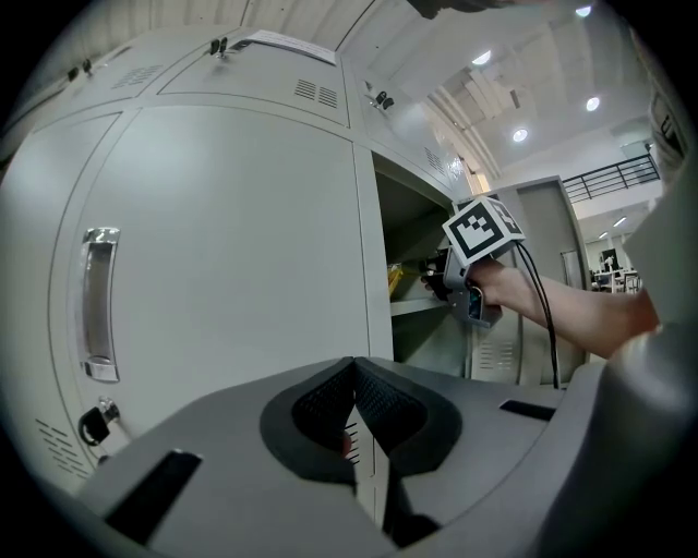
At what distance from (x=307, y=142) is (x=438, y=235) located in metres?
0.384

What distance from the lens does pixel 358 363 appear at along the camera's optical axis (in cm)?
9.8

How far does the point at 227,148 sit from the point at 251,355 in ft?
0.539

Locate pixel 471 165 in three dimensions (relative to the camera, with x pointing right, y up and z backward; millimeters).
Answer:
(3202, 3013, -3244)

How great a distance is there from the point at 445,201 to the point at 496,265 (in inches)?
7.88

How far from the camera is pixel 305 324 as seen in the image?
117 millimetres

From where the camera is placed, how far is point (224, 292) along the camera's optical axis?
0.091 metres

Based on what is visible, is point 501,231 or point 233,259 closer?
point 233,259

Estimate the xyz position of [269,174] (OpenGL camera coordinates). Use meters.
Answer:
(-0.067, 0.087, -0.116)

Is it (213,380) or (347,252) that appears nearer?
(213,380)

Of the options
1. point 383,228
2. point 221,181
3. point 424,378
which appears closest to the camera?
point 424,378

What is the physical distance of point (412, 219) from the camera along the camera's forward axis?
46.0cm

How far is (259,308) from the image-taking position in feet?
0.332

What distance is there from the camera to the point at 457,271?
18.7cm

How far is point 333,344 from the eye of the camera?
0.413ft

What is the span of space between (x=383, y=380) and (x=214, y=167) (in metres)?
0.187

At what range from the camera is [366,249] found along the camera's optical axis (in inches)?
6.24
